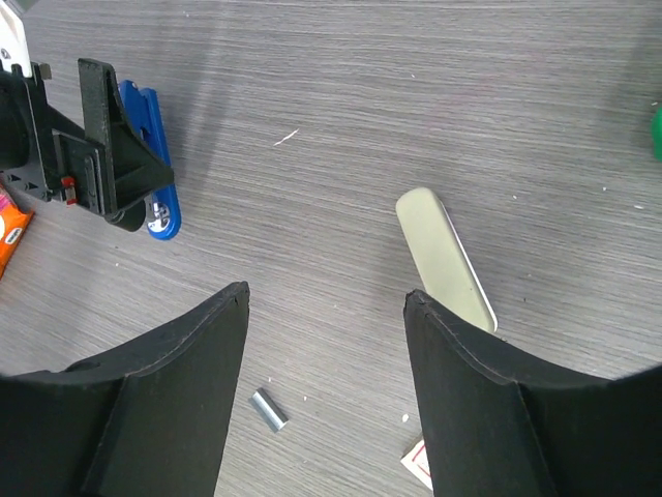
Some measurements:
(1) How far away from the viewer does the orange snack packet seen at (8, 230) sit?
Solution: about 17.5 inches
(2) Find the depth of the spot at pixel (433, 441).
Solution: about 4.2 inches
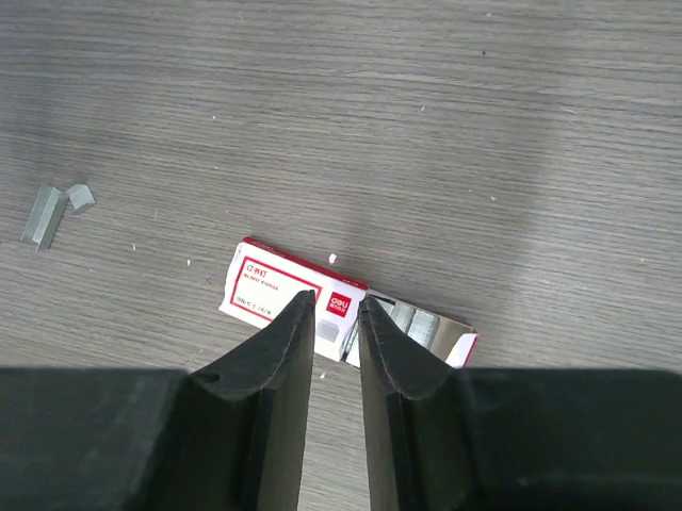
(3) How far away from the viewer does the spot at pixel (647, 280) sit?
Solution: about 7.2 inches
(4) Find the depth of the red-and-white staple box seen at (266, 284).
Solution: about 8.1 inches
